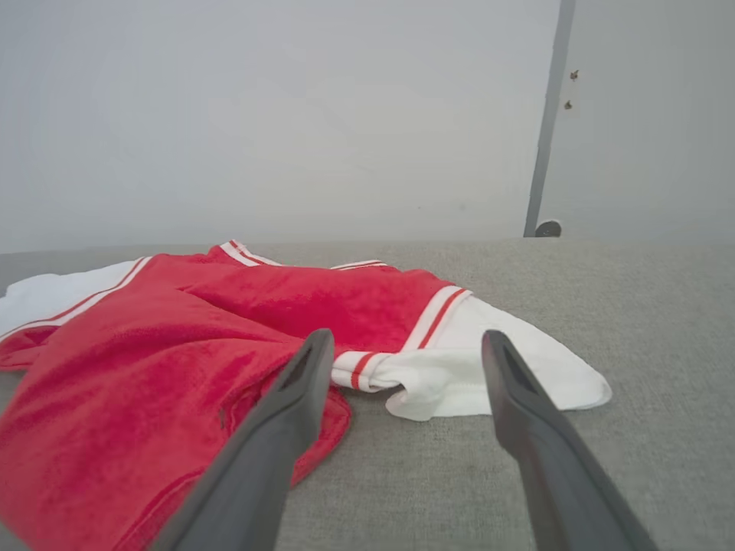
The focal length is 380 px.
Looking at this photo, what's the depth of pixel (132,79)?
49.1cm

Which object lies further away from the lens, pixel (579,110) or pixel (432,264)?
pixel (579,110)

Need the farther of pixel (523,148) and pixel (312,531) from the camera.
pixel (523,148)

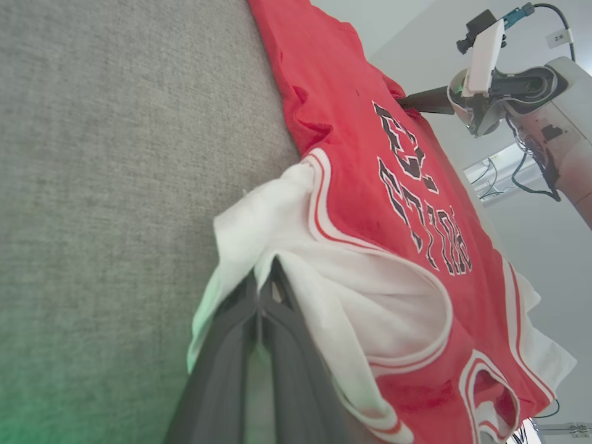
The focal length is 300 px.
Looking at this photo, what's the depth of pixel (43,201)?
7.0cm

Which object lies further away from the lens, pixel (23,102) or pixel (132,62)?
pixel (132,62)

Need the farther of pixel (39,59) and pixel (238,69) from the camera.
pixel (238,69)

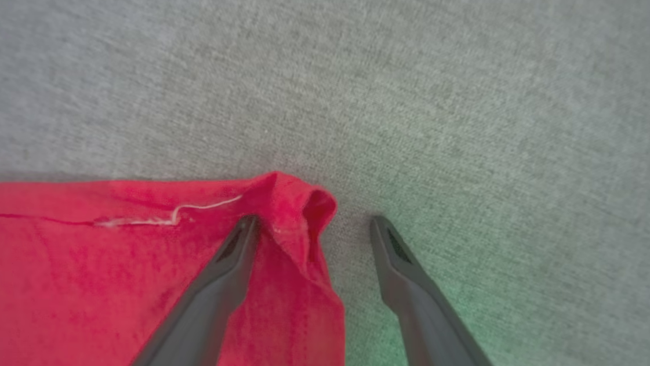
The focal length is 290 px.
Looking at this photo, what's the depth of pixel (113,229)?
9.3cm

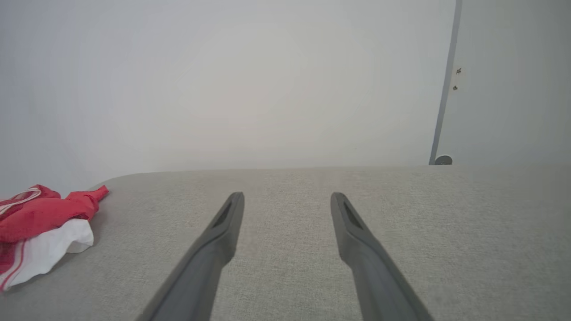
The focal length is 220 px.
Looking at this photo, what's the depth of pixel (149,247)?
29.1cm

